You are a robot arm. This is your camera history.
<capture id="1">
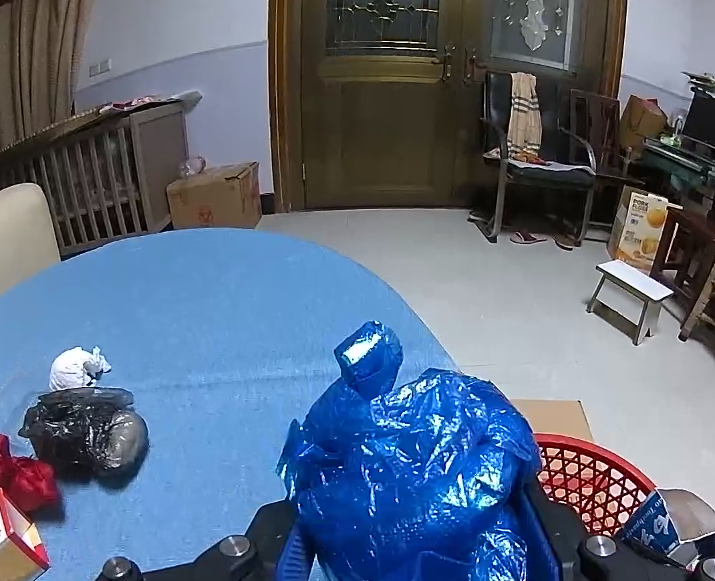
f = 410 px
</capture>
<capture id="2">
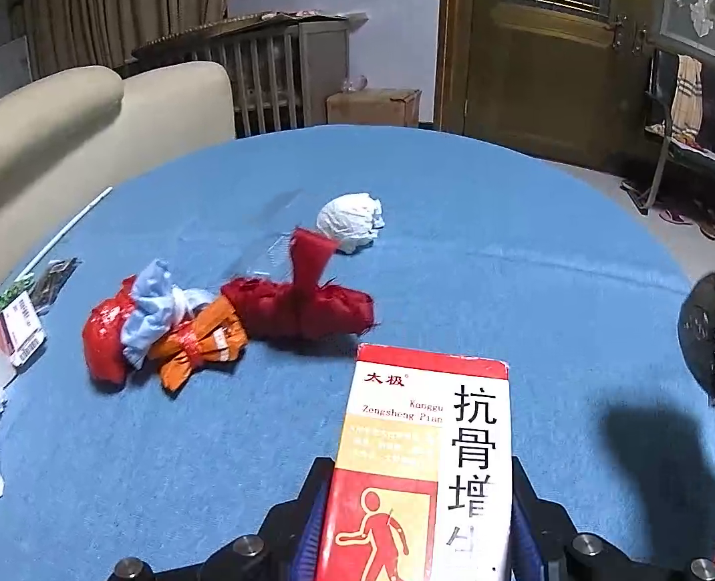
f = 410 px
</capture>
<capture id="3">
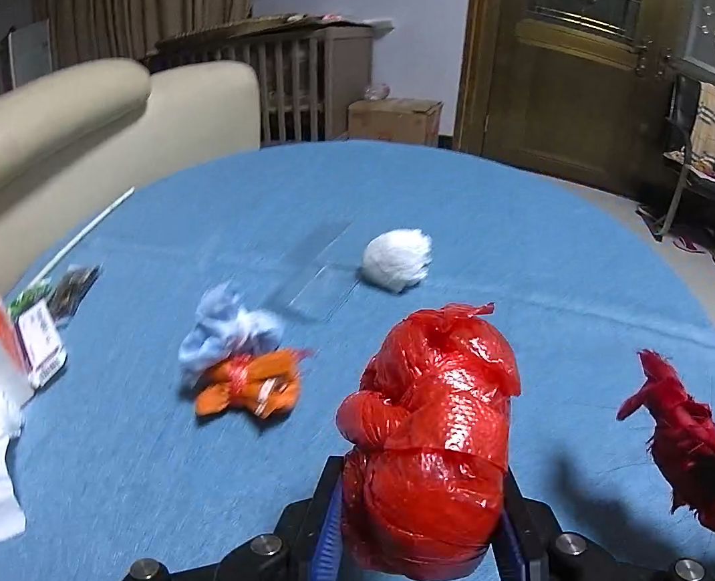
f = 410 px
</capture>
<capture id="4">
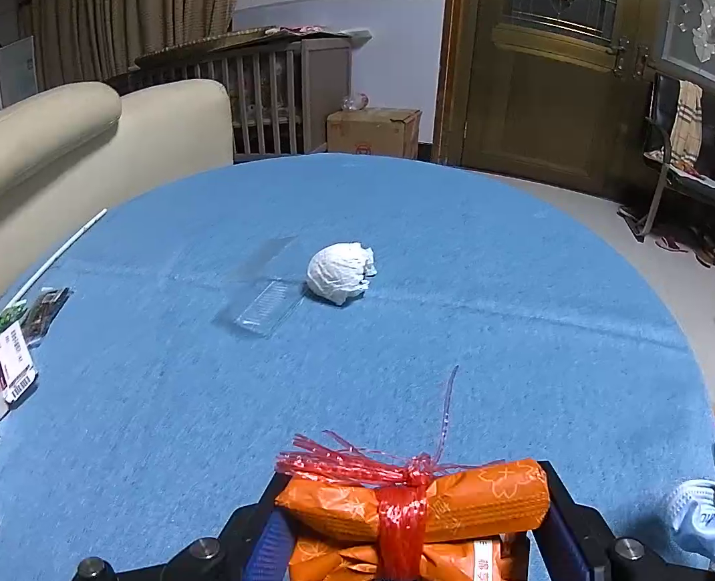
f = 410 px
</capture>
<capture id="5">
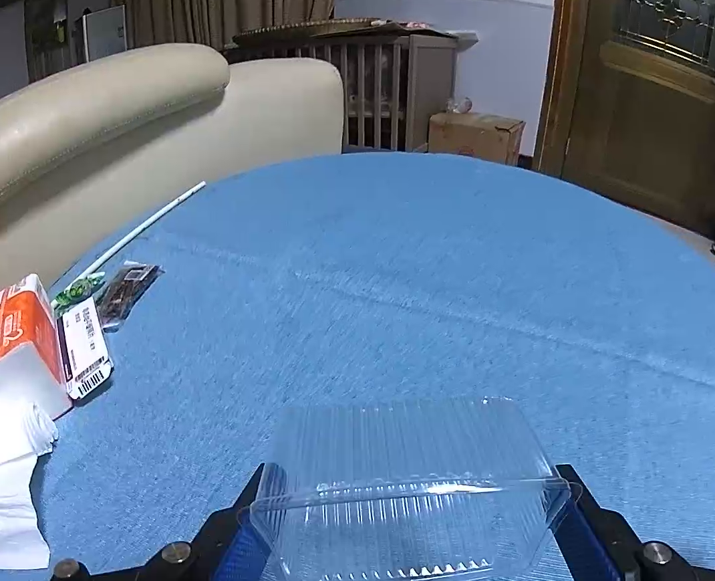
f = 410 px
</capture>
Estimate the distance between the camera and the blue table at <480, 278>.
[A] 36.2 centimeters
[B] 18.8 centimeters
A
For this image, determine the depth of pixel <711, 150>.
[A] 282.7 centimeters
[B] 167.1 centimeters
B
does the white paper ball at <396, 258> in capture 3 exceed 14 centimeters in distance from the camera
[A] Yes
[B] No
A
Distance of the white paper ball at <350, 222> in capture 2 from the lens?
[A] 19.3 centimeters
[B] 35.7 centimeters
B
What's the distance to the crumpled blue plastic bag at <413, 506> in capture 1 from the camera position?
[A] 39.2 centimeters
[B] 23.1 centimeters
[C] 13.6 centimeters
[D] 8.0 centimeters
D
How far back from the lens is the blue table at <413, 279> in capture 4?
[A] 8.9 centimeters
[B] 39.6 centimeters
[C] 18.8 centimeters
B
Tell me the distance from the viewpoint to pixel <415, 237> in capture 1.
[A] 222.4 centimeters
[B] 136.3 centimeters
A
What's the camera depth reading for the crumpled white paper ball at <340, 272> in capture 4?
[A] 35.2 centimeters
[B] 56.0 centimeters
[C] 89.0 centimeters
A
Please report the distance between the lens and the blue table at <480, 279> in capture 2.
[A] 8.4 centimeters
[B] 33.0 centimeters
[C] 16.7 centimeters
B
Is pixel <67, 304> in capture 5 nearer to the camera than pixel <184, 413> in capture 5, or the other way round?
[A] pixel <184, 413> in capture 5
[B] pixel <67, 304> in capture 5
A
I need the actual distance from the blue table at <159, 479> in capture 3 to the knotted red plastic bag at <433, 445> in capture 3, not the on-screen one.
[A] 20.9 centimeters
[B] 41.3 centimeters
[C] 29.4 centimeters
A
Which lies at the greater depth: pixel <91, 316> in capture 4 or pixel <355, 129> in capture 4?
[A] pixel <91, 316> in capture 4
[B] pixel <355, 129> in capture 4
B
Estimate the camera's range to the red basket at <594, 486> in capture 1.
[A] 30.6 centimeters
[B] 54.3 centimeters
A
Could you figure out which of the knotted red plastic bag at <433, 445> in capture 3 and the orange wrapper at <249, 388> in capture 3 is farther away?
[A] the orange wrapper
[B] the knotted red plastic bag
A
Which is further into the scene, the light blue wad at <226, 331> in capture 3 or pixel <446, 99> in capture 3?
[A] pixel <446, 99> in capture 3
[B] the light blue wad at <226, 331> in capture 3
A
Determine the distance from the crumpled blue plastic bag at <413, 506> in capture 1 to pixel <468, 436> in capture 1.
2.4 centimeters
